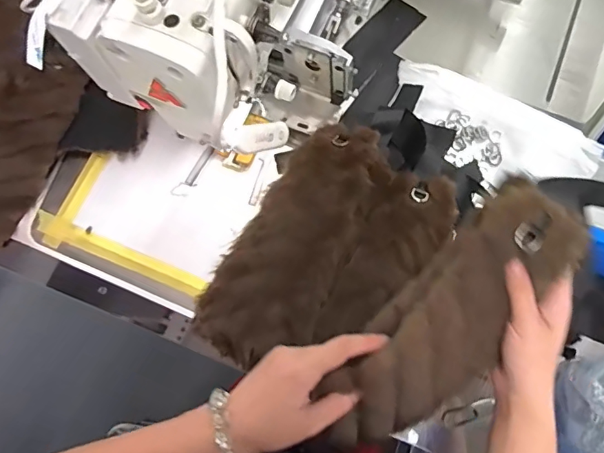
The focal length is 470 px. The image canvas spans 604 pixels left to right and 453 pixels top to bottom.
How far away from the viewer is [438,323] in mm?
364

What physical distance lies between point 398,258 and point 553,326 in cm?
16.6

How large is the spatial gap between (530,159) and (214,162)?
409mm

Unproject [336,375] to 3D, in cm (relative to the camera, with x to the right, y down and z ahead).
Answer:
(2.8, 11.8, 37.7)

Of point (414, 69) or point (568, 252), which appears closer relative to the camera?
point (568, 252)

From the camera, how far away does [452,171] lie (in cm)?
54.9

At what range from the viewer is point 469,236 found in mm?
366

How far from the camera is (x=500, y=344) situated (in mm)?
375

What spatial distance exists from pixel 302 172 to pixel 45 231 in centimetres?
35.0

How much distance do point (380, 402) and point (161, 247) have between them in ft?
1.20

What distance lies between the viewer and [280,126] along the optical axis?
1.741ft

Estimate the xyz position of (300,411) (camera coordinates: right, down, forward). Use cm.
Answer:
(0.0, 14.3, 37.0)

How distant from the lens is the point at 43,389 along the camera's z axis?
1.66m

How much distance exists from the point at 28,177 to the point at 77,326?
3.916 feet

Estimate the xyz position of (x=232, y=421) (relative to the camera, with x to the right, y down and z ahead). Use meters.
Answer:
(-0.052, 0.150, 0.373)

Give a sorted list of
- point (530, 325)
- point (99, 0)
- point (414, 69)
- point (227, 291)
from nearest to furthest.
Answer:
1. point (530, 325)
2. point (99, 0)
3. point (227, 291)
4. point (414, 69)

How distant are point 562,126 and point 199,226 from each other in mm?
490

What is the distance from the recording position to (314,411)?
0.37 m

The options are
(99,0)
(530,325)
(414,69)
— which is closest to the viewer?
(530,325)

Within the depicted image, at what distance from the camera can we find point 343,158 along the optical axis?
50.2 centimetres

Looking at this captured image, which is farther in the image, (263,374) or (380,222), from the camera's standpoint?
(380,222)

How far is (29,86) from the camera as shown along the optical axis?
605 millimetres

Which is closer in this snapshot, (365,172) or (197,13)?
(197,13)
